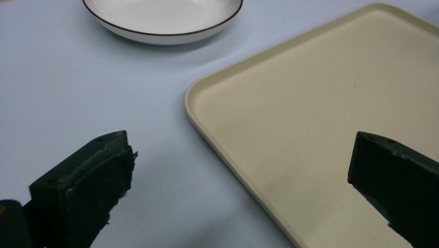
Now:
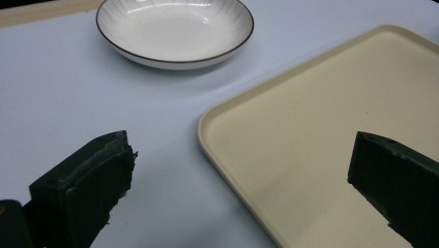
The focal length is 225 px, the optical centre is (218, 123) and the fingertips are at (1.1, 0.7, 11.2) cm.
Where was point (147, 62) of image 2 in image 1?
[135, 36]
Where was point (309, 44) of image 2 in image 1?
[299, 22]
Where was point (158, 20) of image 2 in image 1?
out of view
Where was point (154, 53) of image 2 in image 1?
[142, 26]
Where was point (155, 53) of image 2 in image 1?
[143, 26]
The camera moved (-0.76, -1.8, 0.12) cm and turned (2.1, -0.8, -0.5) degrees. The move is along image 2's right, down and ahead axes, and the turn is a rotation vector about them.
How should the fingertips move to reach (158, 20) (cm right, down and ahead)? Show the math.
Match in image 1: out of view, so can't triangulate
Depth by eye ~ 30.0 cm
Right of the camera ~ -8.0 cm
Down from the camera ~ -13.9 cm
Offset = (right, down, depth) - fingertips = (-8.0, -13.9, 30.0) - (1.1, 0.7, 11.2) = (-9.1, -14.6, 18.8) cm
Between the fingers? no
